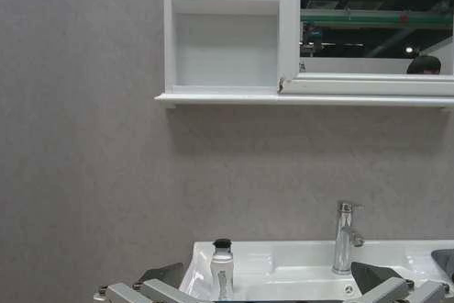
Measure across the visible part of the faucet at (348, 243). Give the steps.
True span ≈ 19.1 cm
Endpoints: (346, 273), (352, 202)
Apparent span = √((352 − 346)² + (273 − 202)²) = 71 px
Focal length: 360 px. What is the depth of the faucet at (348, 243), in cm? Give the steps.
Distance = focal length × true span / apparent span = 360 × 19.1 / 71 = 96.8 cm
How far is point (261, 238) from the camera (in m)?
1.008
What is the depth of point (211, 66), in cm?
95.8
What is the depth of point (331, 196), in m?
1.004
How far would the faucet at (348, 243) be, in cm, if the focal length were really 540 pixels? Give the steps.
Distance = focal length × true span / apparent span = 540 × 19.1 / 71 = 145.3 cm
